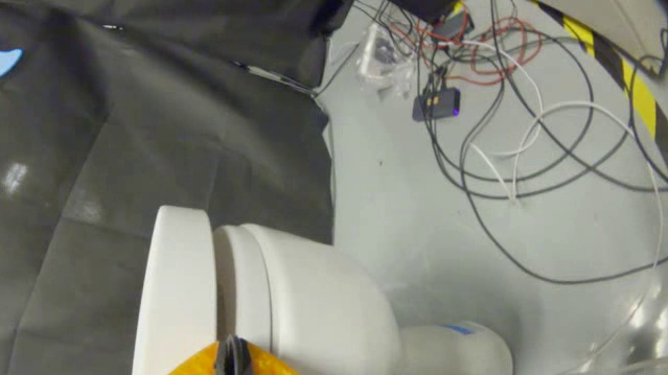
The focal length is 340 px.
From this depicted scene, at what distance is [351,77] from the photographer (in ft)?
3.271

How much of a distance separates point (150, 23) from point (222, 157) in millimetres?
634

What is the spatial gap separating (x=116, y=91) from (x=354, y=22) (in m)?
0.772

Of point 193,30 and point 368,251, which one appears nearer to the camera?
point 368,251

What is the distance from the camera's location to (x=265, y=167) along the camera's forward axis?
0.890 meters

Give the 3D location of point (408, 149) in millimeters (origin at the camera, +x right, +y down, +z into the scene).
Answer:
(156, -88, 693)

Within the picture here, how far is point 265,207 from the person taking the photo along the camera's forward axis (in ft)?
2.732

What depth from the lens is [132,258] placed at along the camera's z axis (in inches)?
23.52

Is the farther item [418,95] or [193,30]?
[193,30]

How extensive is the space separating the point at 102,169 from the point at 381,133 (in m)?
0.657

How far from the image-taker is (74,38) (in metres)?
0.755

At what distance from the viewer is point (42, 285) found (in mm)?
455

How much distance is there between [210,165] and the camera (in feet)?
2.660

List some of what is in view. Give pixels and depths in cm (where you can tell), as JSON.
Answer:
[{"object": "loose cables", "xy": [539, 121]}, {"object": "seat", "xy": [238, 273]}, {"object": "floor", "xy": [393, 242], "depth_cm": 66.2}, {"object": "toilet lid", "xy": [173, 296]}, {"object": "black cloth wall", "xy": [143, 138], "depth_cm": 74.9}]

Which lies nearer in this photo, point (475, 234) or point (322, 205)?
point (475, 234)

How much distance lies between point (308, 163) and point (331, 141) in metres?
0.125

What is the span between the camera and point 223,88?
97.3cm

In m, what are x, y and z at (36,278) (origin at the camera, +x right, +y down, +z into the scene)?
(-0.563, 0.199, 0.453)
